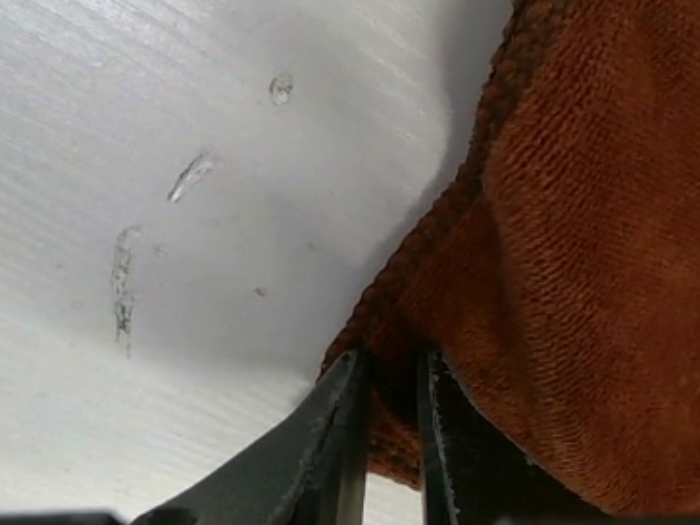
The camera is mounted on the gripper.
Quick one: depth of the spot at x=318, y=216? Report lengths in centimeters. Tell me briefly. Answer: Roughly 13.6cm.
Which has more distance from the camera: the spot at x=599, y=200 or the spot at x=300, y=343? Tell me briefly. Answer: The spot at x=300, y=343 is more distant.
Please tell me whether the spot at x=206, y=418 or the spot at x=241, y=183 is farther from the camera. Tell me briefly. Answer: The more distant is the spot at x=206, y=418.
